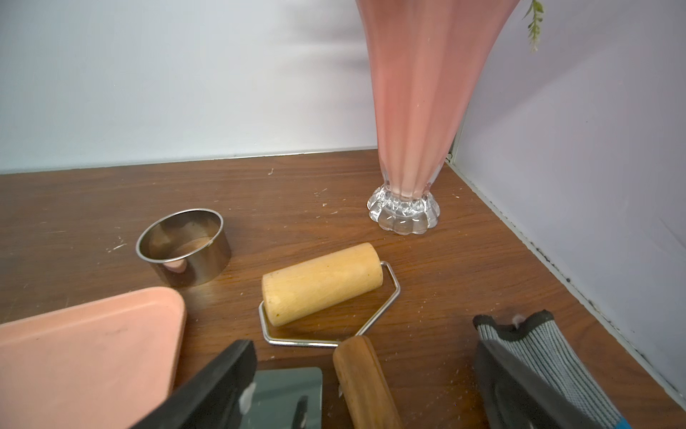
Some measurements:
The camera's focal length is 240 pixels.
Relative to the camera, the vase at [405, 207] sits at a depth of 12 in.
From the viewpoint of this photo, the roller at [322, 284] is 7 in away.
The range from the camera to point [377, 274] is 8 in.
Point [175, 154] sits 18 in from the camera.
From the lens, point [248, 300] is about 9 in away.
